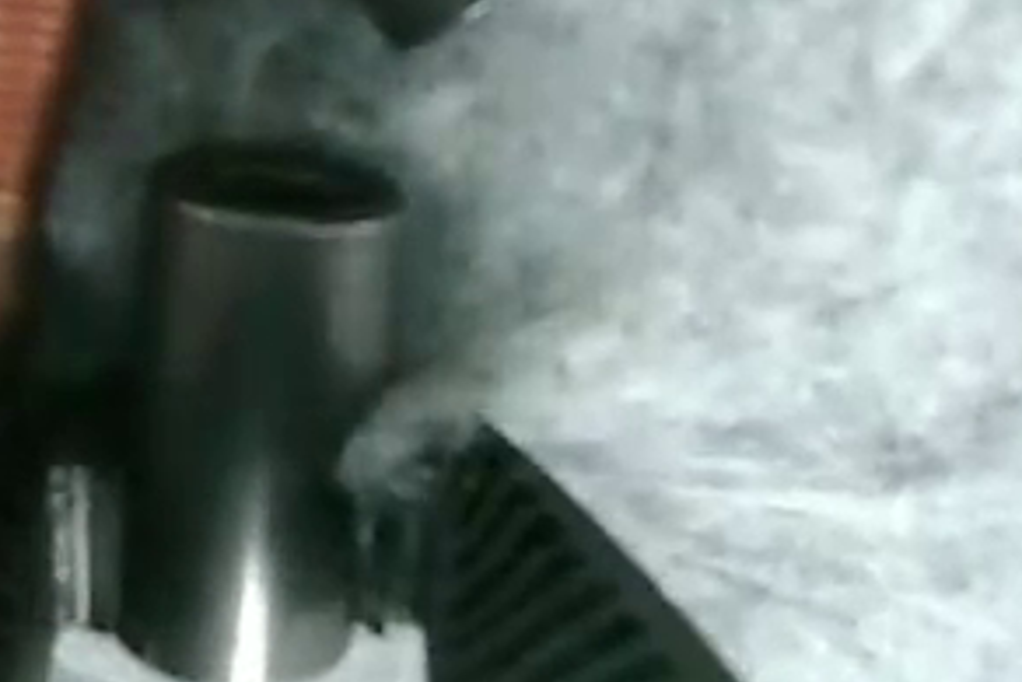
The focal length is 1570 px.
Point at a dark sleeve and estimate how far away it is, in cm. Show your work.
Pixel: (260, 320)
Opposite edges: (114, 396), (353, 432)
Size in the image = √((353 - 114)² + (432 - 396)²) = 242 px
Real size ≈ 1.7 cm
Depth = focal length × real size / size in the image = 1570 × 1.7 / 242 = 11.0 cm
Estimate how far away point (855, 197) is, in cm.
11.8
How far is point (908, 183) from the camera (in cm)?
11.8
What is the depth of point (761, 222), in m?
0.12
